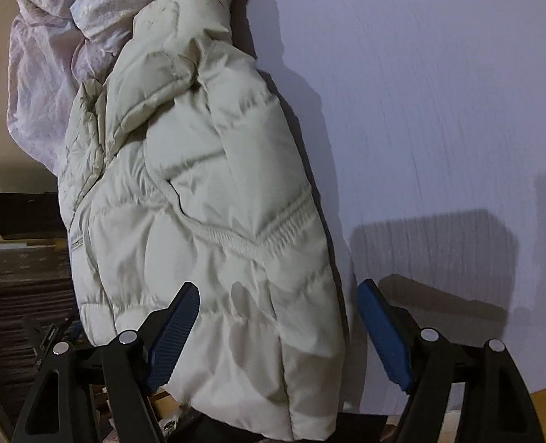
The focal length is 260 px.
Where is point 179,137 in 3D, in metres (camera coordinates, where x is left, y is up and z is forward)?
(0.066, 0.059, 0.165)

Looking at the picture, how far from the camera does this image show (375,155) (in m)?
0.111

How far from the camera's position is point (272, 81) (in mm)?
145

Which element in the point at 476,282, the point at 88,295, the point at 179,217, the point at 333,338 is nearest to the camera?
the point at 476,282

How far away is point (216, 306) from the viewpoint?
6.41 inches

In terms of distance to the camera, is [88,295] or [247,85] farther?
[88,295]

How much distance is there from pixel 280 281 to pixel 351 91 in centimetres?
10.5

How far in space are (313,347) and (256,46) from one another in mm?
196

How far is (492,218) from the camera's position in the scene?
0.079m

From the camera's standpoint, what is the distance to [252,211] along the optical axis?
0.429 ft

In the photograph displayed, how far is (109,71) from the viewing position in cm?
33.9

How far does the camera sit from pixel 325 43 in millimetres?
121

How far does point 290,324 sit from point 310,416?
62 mm

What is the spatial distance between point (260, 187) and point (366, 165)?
0.053 meters

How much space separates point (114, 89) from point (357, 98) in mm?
213

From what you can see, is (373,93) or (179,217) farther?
(179,217)

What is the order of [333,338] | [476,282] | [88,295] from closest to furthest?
[476,282] → [333,338] → [88,295]

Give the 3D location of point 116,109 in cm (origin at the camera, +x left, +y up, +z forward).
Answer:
(14.3, 10.2, 18.6)

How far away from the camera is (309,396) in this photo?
11.8 centimetres

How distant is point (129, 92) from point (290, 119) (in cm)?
14.2

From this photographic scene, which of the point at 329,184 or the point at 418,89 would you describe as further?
the point at 329,184

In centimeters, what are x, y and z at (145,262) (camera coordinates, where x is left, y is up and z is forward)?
(11.1, -3.5, 20.1)

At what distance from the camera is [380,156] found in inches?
4.30
